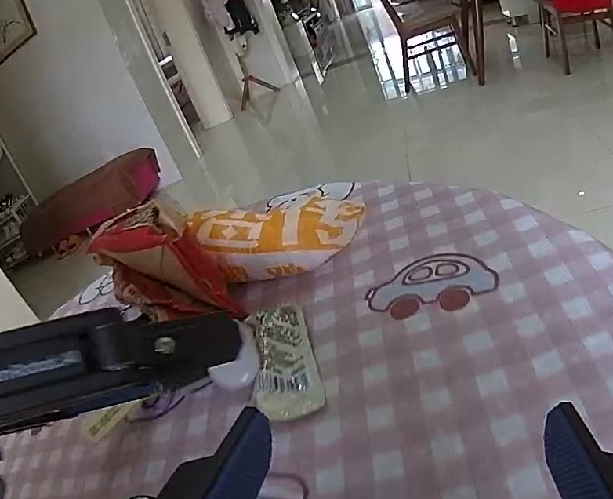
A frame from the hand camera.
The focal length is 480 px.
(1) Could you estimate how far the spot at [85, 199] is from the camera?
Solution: It's roughly 3.04 metres from the lens.
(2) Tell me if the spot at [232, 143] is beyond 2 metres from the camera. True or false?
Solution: true
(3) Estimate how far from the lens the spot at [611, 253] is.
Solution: 0.20 metres, roughly.
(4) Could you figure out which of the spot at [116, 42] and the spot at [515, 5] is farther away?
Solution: Farther: the spot at [515, 5]
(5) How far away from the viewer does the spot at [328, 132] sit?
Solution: About 2.72 metres from the camera.
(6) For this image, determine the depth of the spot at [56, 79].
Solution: I'd estimate 2.86 metres.
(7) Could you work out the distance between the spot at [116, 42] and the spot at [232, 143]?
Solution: They're about 1.11 metres apart.
